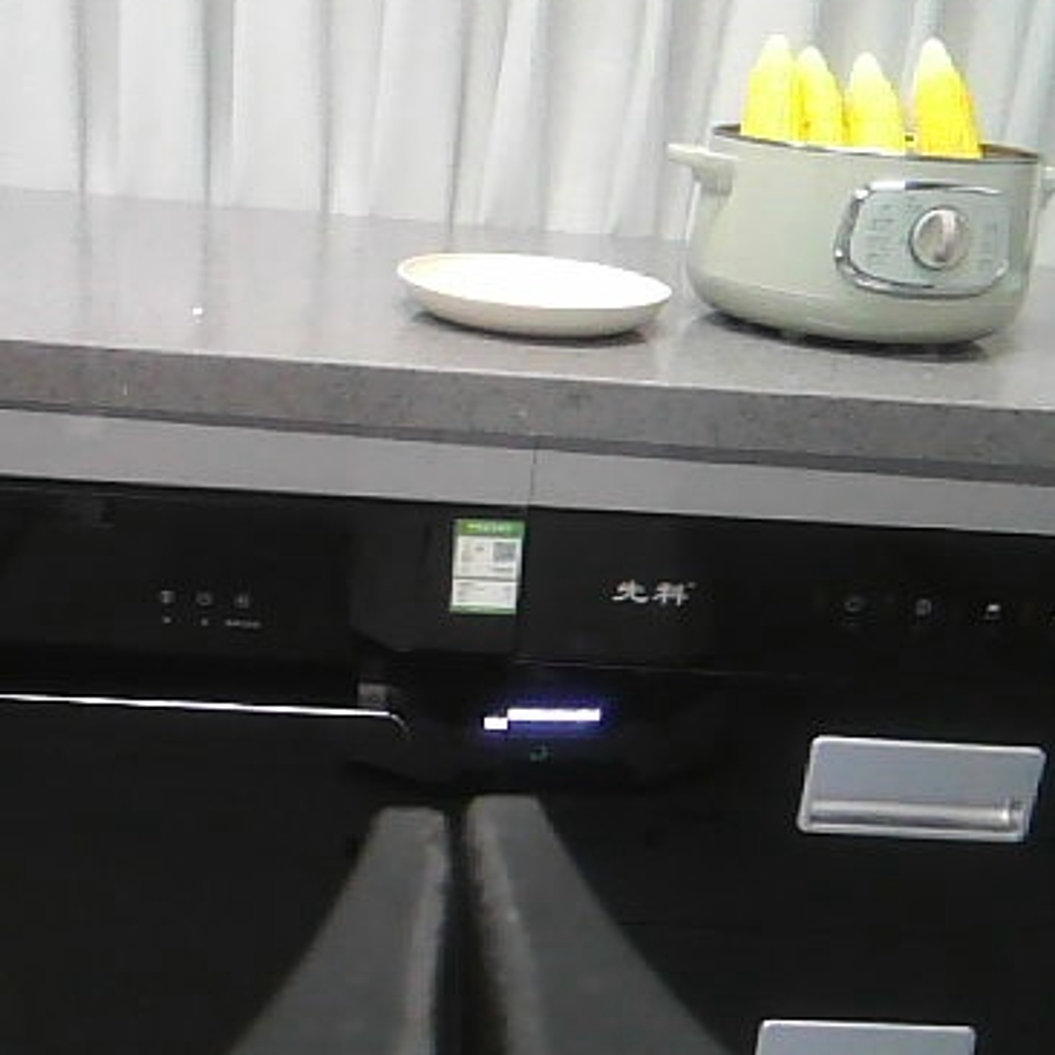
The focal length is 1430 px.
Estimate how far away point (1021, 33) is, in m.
1.426
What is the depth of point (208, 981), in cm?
102.5
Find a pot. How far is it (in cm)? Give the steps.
Pixel: (814, 240)
Endpoints: (692, 224), (1031, 252)
Apparent span = √((1031 − 692)² + (252 − 224)²) = 340 px
True span ≈ 23.3 cm
Distance = focal length × true span / apparent span = 1430 × 23.3 / 340 = 98.0 cm
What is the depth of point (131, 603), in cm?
92.6
